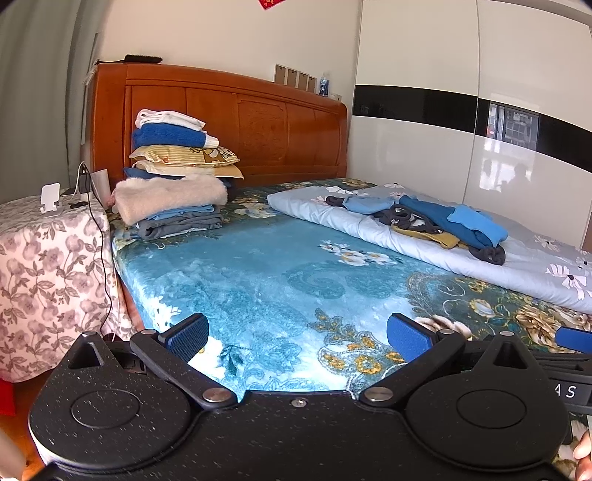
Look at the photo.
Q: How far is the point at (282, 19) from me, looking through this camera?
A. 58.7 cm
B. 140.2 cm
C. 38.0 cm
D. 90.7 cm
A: B
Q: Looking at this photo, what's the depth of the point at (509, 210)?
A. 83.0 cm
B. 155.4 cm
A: B
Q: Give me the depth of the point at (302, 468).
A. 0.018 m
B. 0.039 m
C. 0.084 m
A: B
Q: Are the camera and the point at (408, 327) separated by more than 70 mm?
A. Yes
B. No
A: A
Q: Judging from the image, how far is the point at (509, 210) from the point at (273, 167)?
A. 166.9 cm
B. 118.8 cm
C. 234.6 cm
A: A
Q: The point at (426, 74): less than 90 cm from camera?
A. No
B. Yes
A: A
